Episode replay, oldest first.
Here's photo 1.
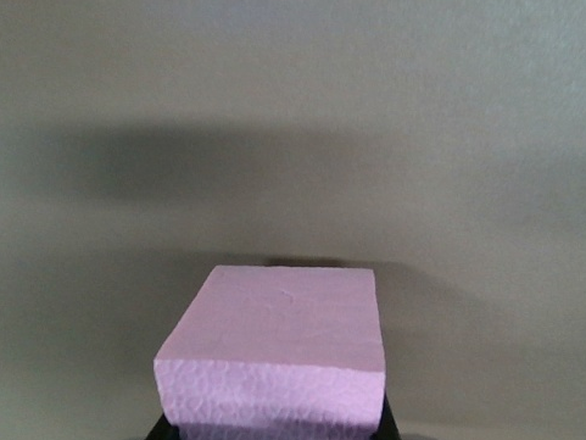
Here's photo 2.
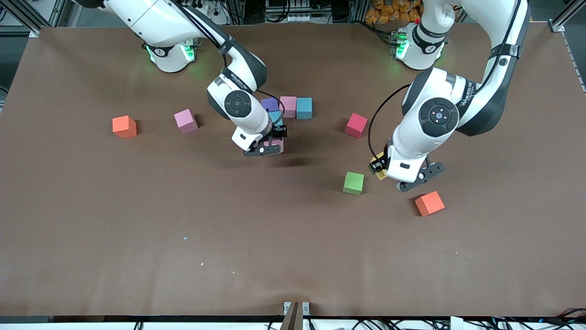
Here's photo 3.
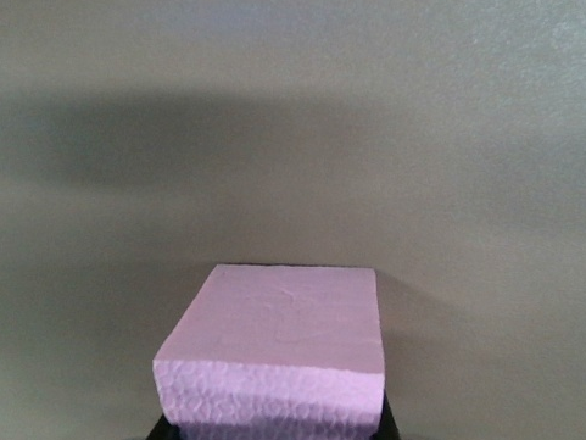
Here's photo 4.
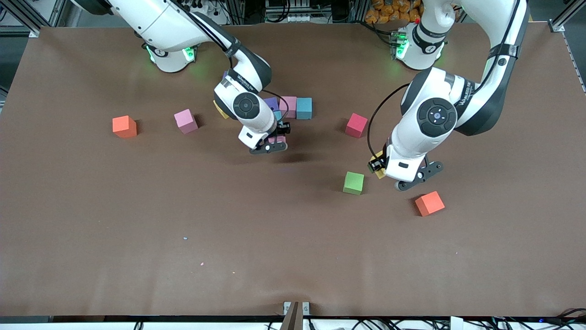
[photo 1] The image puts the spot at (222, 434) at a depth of 0.121 metres.
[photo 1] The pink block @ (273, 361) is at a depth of 0.114 metres.
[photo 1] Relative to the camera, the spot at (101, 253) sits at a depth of 0.220 metres.
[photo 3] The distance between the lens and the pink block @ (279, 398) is 0.116 metres.
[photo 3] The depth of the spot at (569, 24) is 0.138 metres.
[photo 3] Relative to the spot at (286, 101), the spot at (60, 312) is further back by 0.045 metres.
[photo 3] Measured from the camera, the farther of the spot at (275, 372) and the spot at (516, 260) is the spot at (516, 260).
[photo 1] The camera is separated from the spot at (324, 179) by 0.190 metres.
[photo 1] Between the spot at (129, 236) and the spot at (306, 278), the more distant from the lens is the spot at (129, 236).
